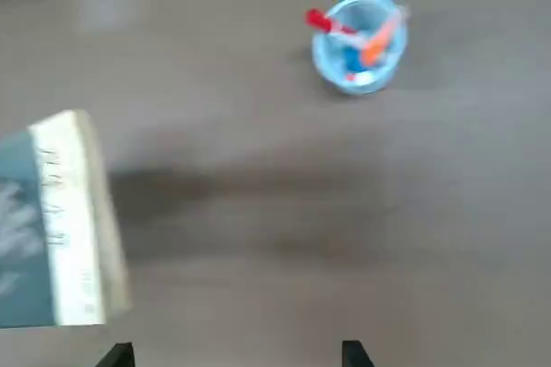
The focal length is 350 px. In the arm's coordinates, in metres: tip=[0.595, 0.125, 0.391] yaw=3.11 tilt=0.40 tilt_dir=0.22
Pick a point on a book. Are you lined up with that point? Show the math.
Book: pixel (47, 266)
Spot straight below the gripper: (357, 204)
Error right in the image ≈ -0.219 m
Error up in the image ≈ -0.015 m
Image right, in the arm's axes = (cos(yaw), sin(yaw)) = (cos(3.11), sin(3.11)) = (-1.000, 0.032)
Image up, in the arm's axes = (-sin(yaw), cos(yaw)) = (-0.032, -1.000)
Move = error right × image right + error up × image up = -0.219 × (-1.000, 0.032) + (-0.015) × (-0.032, -1.000) = (0.219, 0.008) m
Target = tip + move = (0.595, 0.125) + (0.219, 0.008) = (0.814, 0.133) m
Distance to move = √(0.219² + 0.008²) = 0.219 m
Lined up (within 0.02 m)? 0.219 ≥ 0.02, so no
